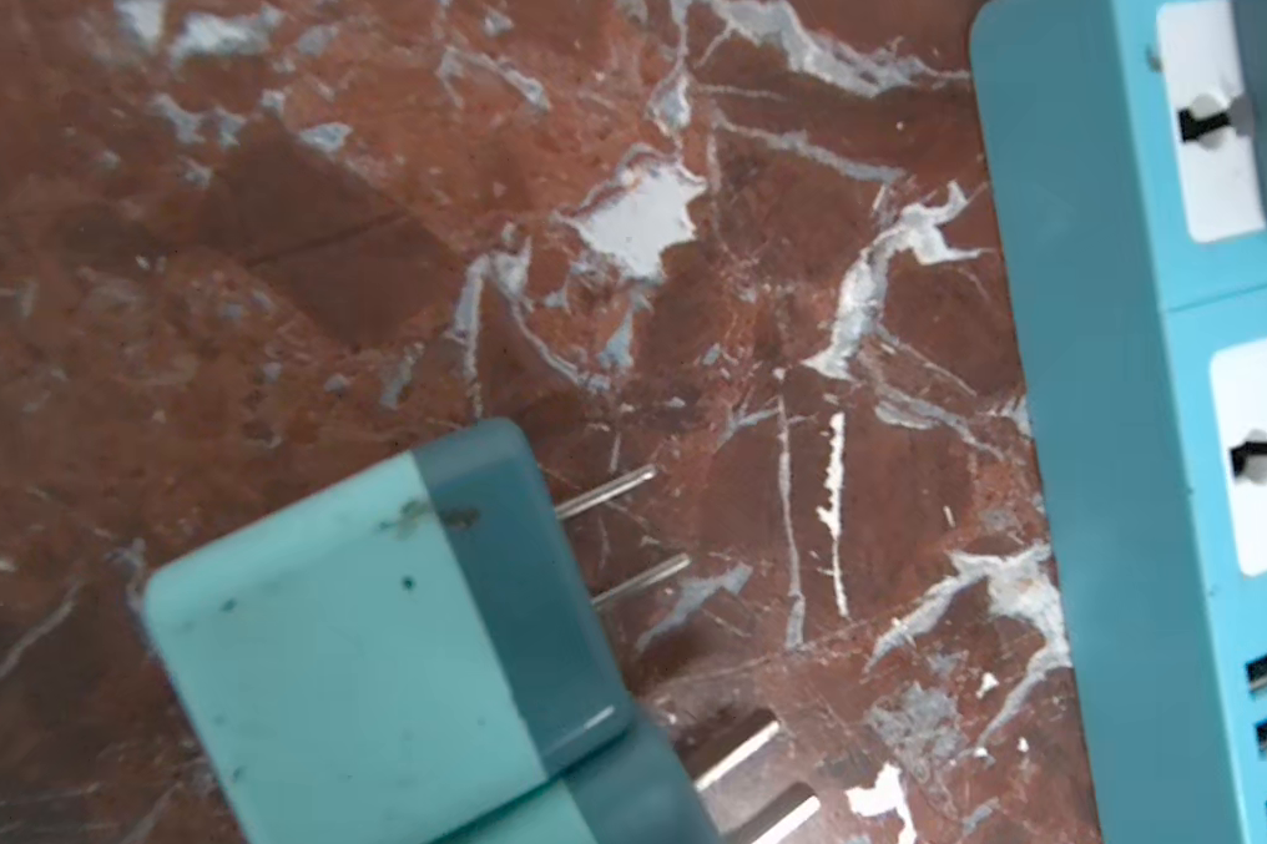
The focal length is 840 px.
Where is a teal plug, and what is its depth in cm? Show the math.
Position in the image: (382, 646)
Edges: (361, 472), (516, 797)
Apparent span = √((516 - 361)² + (797 - 472)²) = 360 px
Physical span ≈ 4.0 cm
Distance = focal length · physical span / apparent span = 840 · 4.0 / 360 = 9.3 cm
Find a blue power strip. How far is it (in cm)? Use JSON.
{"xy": [1205, 354], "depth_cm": 13.0}
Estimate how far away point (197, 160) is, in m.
0.112
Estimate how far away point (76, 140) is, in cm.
10.8
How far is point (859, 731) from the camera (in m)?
0.146
